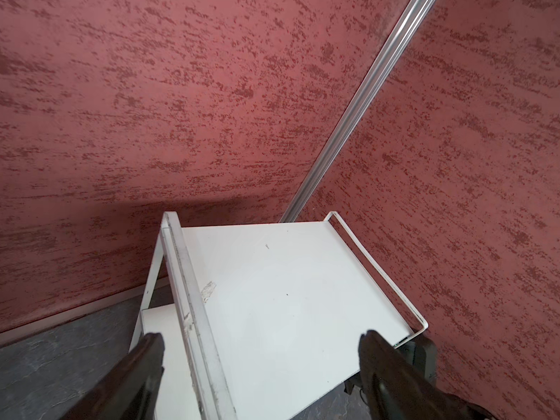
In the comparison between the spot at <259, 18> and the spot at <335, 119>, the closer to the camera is the spot at <259, 18>.
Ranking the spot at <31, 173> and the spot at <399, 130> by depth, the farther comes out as the spot at <399, 130>.
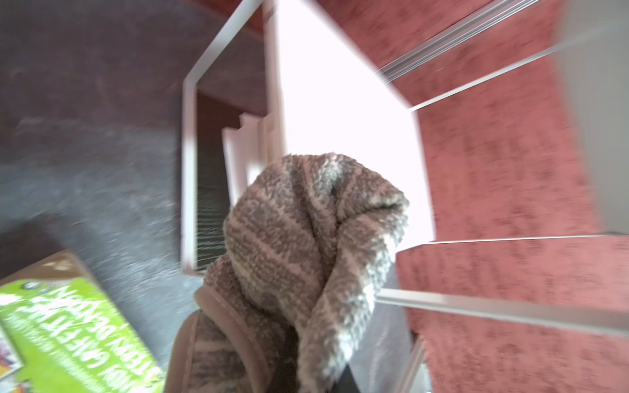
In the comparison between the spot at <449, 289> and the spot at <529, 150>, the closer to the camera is the spot at <529, 150>.
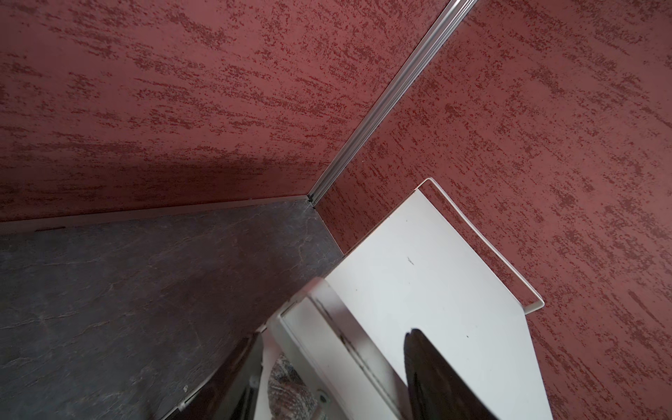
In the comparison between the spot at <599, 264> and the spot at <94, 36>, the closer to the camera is the spot at <94, 36>.
